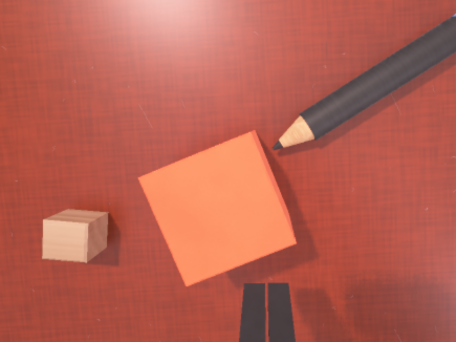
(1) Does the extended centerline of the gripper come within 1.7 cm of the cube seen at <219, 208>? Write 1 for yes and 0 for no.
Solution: 0
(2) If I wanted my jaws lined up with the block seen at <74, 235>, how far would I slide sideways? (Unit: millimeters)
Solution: left by 107 mm
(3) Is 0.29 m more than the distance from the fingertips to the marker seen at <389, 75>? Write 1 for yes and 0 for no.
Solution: 1
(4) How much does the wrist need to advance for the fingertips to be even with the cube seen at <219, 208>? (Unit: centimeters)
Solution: 2 cm
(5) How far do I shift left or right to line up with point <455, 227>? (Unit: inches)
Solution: right by 5 in
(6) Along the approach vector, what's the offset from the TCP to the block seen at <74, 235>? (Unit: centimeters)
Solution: 5 cm
